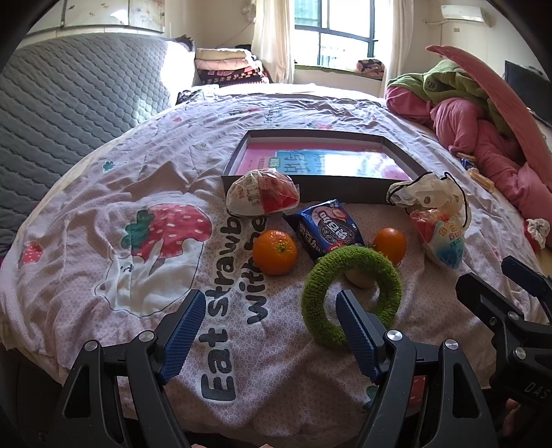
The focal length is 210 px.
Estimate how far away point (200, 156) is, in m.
0.37
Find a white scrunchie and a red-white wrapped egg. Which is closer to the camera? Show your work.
White scrunchie: pixel (428, 193), depth ~ 17.2 cm
Red-white wrapped egg: pixel (262, 197), depth ~ 20.0 cm
Compare the depths: 17.2 < 20.0
Closer to the camera: white scrunchie
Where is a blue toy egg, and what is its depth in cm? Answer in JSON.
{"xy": [440, 238], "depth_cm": 16.0}
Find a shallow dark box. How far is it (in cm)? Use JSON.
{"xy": [345, 191], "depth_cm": 24.6}
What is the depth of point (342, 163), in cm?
33.4
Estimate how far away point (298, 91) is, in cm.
108.6
